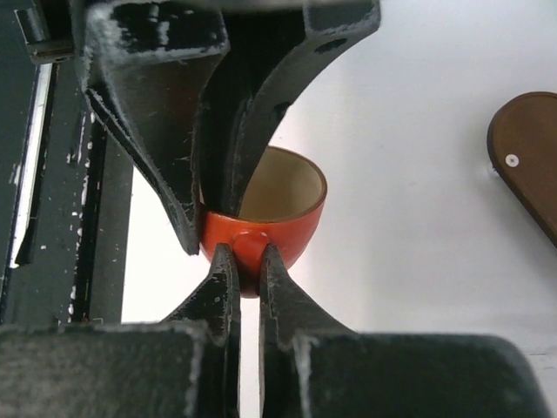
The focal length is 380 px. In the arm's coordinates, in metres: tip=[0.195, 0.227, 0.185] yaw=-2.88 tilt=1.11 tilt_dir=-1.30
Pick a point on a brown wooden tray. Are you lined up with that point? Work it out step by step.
Brown wooden tray: pixel (553, 150)
Where the gripper would land if lowered vertically: (258, 273)
Error right in the picture ≈ 0.256 m
Error up in the picture ≈ 0.102 m
Picture right, in the arm's axes = (cos(yaw), sin(yaw)) = (cos(-2.88), sin(-2.88)) = (-0.966, -0.259)
Picture up, in the arm's axes = (-sin(yaw), cos(yaw)) = (0.259, -0.966)
Move = error right × picture right + error up × picture up = 0.256 × (-0.966, -0.259) + 0.102 × (0.259, -0.966) = (-0.221, -0.165) m
Goal = tip + move = (0.195, 0.227) + (-0.221, -0.165) = (-0.026, 0.062) m
Distance to move = √((-0.221)² + (-0.165)²) = 0.276 m
Lined up (within 0.02 m)? 0.276 ≥ 0.02, so no
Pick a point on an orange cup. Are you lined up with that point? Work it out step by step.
Orange cup: pixel (277, 221)
Where the gripper would land if lowered vertically: (258, 273)
Error right in the picture ≈ 0.010 m
Error up in the picture ≈ 0.009 m
Picture right, in the arm's axes = (cos(yaw), sin(yaw)) = (cos(-2.88), sin(-2.88)) = (-0.966, -0.259)
Picture up, in the arm's axes = (-sin(yaw), cos(yaw)) = (0.259, -0.966)
Move = error right × picture right + error up × picture up = 0.010 × (-0.966, -0.259) + 0.009 × (0.259, -0.966) = (-0.007, -0.011) m
Goal = tip + move = (0.195, 0.227) + (-0.007, -0.011) = (0.188, 0.216) m
Distance to move = √((-0.007)² + (-0.011)²) = 0.013 m
Lined up (within 0.02 m)? 0.013 < 0.02, so yes
